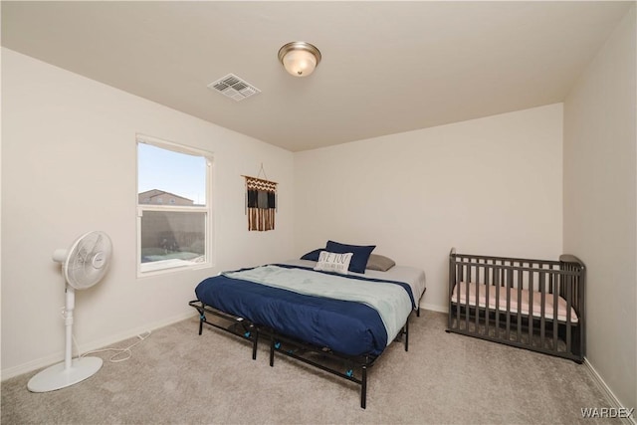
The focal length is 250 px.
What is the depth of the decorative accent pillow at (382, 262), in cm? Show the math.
Edges: (368, 261), (395, 265)
True span ≈ 36.2 cm
Span in the image = √((395 − 368)² + (265 − 261)²) = 27 px
Distance = focal length × true span ÷ span in the image = 250 × 36.2 ÷ 27 = 335.2 cm
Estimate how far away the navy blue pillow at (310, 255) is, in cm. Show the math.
Edges: (300, 257), (324, 249)
True span ≈ 36.1 cm
Span in the image = √((324 − 300)² + (257 − 249)²) = 25 px
Distance = focal length × true span ÷ span in the image = 250 × 36.1 ÷ 25 = 361.0 cm
